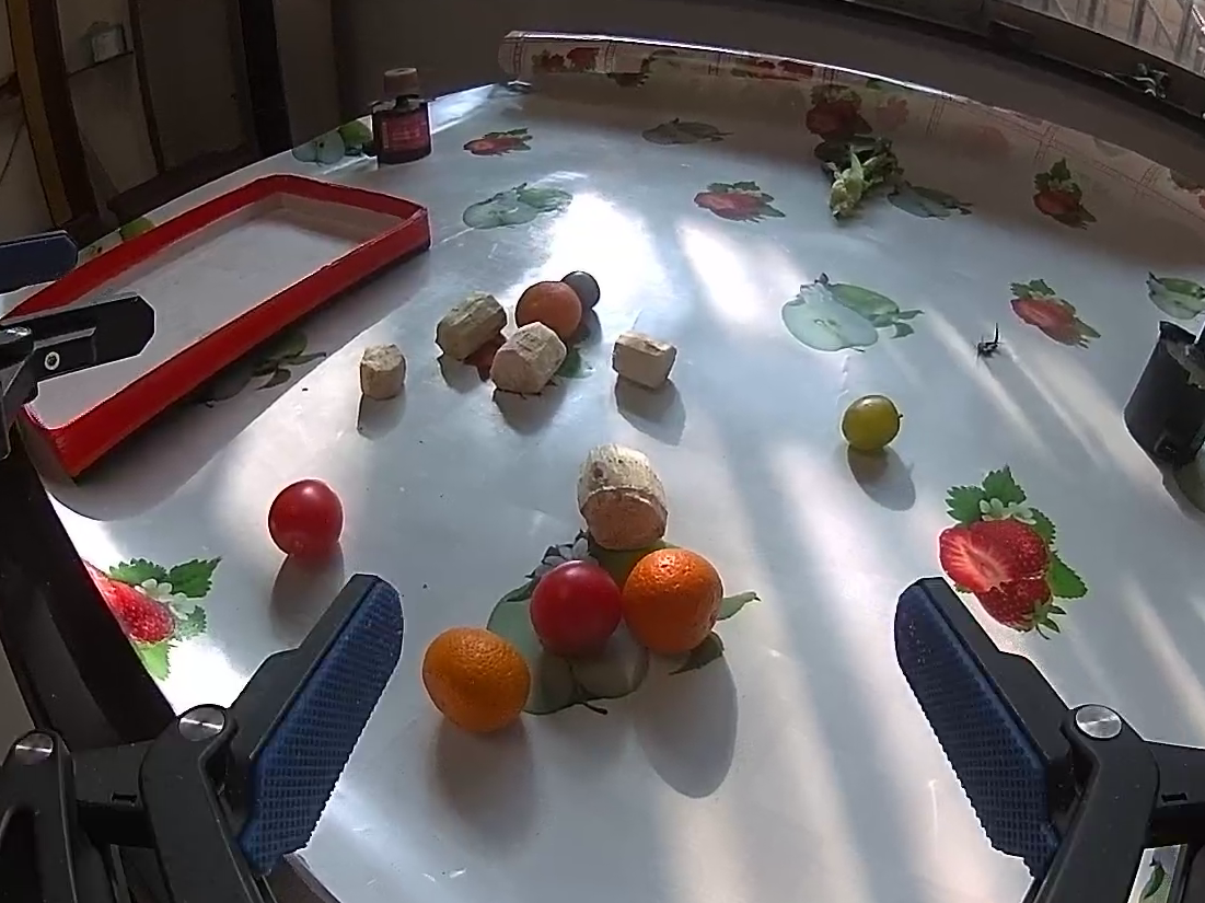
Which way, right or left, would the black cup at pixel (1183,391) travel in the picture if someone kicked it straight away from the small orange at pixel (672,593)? right
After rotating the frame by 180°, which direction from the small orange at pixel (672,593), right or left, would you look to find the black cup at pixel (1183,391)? left
